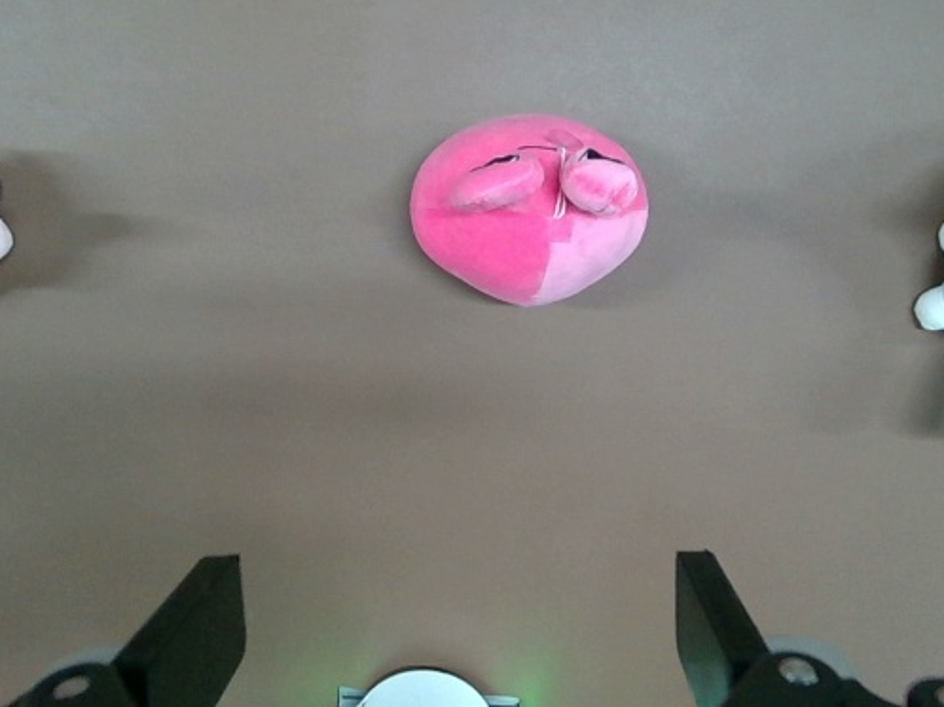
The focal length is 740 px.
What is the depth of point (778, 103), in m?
0.66
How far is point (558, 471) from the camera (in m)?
0.71
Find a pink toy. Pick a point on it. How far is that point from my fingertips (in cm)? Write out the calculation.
Where the fingertips would meet: pixel (460, 563), depth ≈ 16.4 cm
Pink toy: pixel (527, 203), depth ≈ 51.6 cm
Forward = object depth − fingertip depth = 51.6 − 16.4 = 35.2 cm
Right of the fingertips ≈ 2.4 cm
Down from the fingertips ≈ -12.5 cm
Straight-line distance = √(forward² + right² + down²) = √(35.2² + 2.4² + (-12.5)²) = 37.4 cm
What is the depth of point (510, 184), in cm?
50.1
